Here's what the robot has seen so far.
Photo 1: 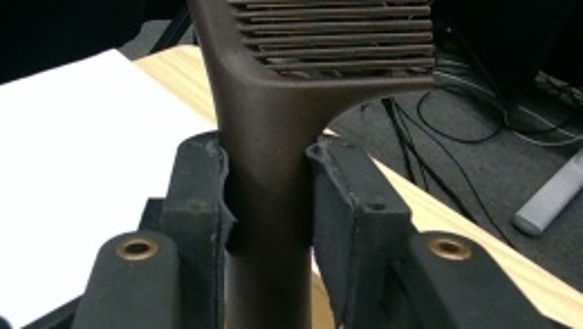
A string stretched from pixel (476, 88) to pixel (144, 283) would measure 71.9 inches.
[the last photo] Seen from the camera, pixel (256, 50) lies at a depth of 3.7 inches.
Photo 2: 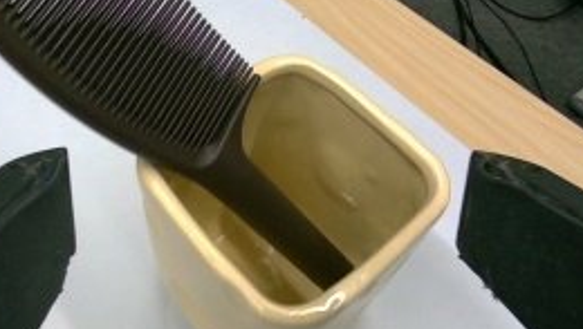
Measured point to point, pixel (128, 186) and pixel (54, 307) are 2.9 inches apart.
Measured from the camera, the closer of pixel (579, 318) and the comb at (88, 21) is pixel (579, 318).
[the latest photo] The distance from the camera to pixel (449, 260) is 10.6 inches.
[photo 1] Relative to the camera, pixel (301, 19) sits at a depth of 3.7 inches.
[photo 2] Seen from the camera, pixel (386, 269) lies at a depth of 5.7 inches.
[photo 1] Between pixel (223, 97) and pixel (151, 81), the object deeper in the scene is pixel (151, 81).
